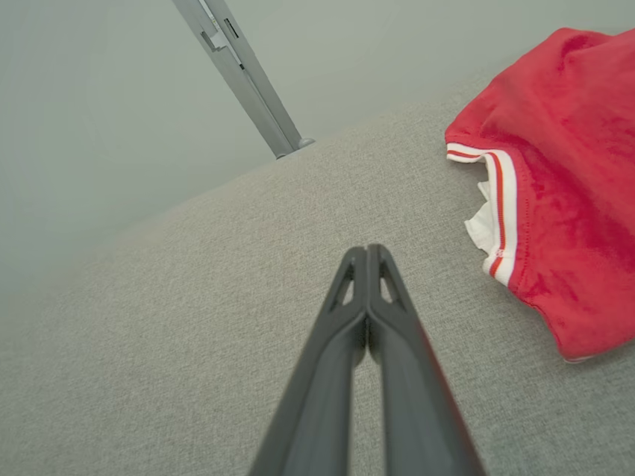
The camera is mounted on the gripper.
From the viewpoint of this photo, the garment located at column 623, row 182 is 0.168 m away.
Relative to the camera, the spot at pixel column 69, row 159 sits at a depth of 0.803 m.
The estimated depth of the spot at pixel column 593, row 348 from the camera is 0.149 m.
